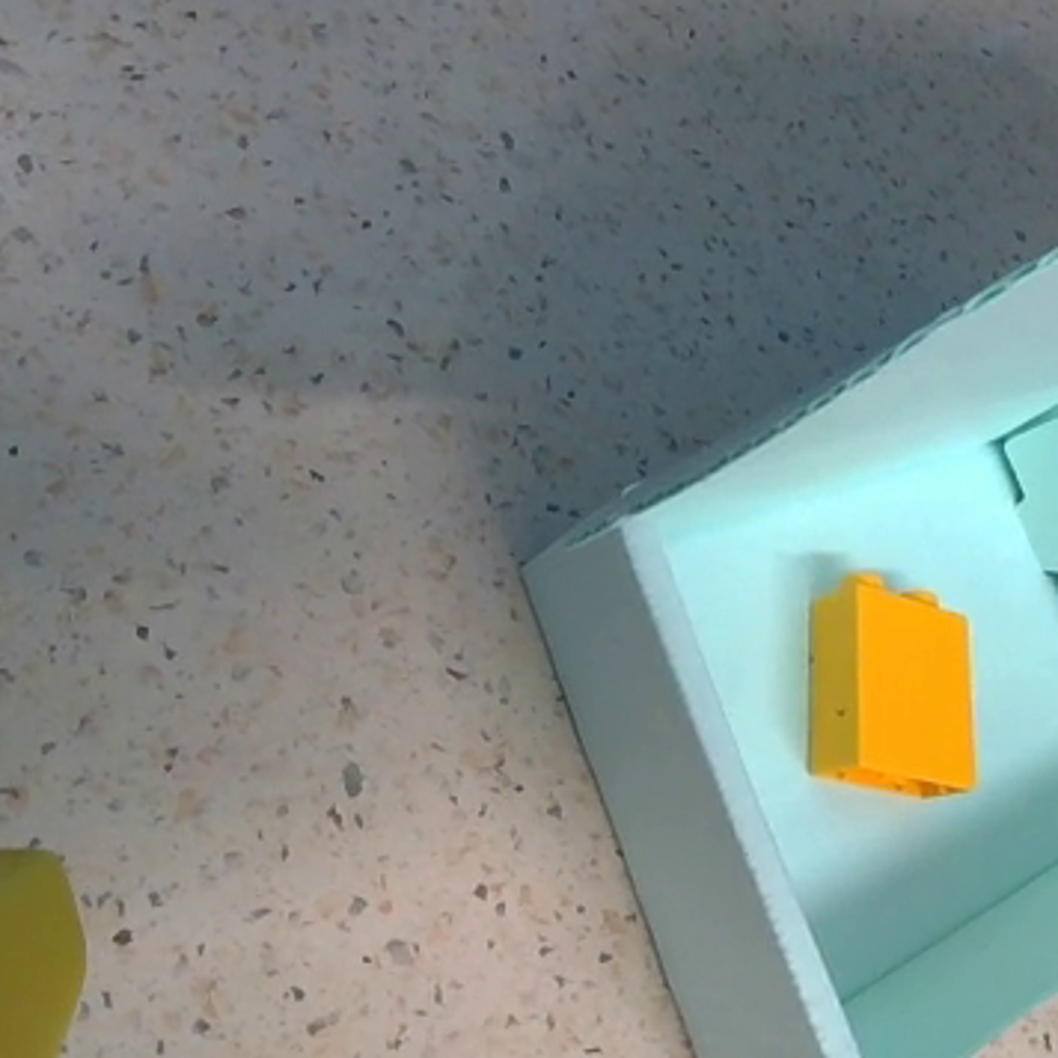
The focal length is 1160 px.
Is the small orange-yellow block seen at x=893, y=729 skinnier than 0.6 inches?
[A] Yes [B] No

B

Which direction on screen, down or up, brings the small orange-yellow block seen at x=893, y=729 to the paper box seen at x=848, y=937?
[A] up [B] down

B

